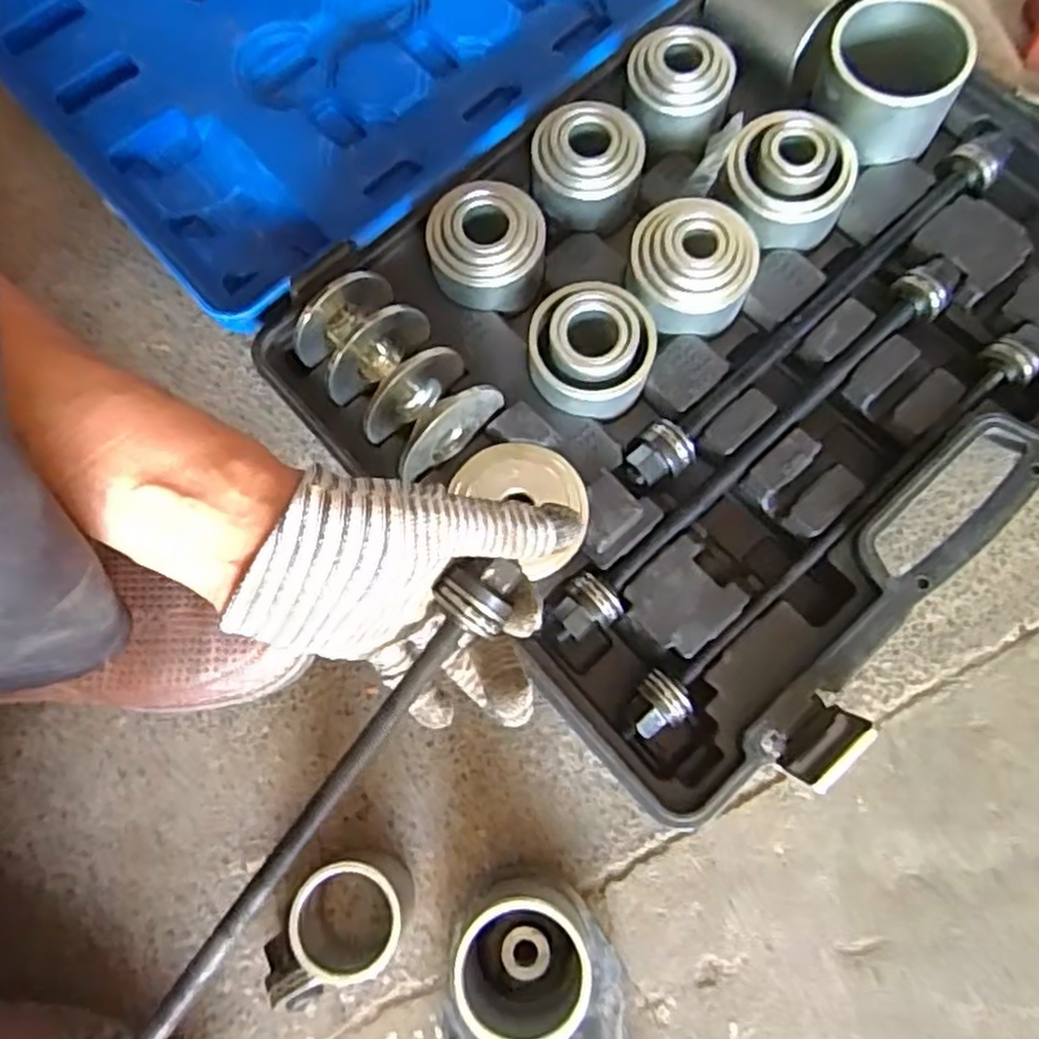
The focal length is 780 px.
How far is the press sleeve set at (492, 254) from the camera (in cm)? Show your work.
Opposite edges: (485, 179), (485, 312)
True span ≈ 8.5 cm
Apparent span = 312 - 179 = 133 px
Distance from the camera = focal length × true span / apparent span = 780 × 8.5 / 133 = 49.8 cm
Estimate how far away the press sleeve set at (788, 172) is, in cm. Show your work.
Opposite edges: (718, 181), (857, 180)
True span ≈ 9.0 cm
Apparent span = √((857 - 718)² + (181 - 180)²) = 139 px
Distance from the camera = focal length × true span / apparent span = 780 × 9.0 / 139 = 50.5 cm
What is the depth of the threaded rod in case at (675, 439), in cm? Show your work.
Opposite edges: (627, 482), (1005, 137)
True span ≈ 32.9 cm
Apparent span = √((1005 - 627)² + (482 - 137)²) = 512 px
Distance from the camera = focal length × true span / apparent span = 780 × 32.9 / 512 = 50.1 cm
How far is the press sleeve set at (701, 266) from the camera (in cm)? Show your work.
Opposite edges: (694, 197), (694, 336)
True span ≈ 8.8 cm
Apparent span = 336 - 197 = 139 px
Distance from the camera = focal length × true span / apparent span = 780 × 8.8 / 139 = 49.4 cm
